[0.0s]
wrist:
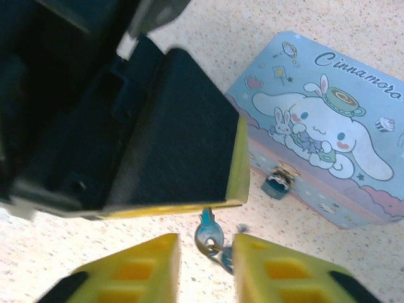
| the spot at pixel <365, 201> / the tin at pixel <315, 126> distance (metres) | 0.070 |
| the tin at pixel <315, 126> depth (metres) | 0.213 |
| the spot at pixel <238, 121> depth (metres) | 0.095 |
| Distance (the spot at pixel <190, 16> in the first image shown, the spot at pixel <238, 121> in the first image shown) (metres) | 0.357 |
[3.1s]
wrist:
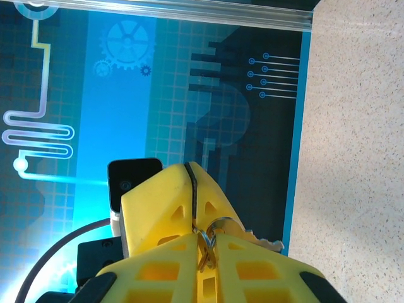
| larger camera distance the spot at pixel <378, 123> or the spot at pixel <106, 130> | spot at pixel <106, 130> |
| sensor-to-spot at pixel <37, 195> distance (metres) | 0.695 |
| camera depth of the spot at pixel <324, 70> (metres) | 0.531 |
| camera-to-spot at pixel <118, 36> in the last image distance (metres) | 0.687 |
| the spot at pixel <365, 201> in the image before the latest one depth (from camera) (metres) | 0.186 |
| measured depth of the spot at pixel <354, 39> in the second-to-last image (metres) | 0.343 |
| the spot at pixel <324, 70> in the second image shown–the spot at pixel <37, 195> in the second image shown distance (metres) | 0.808 |
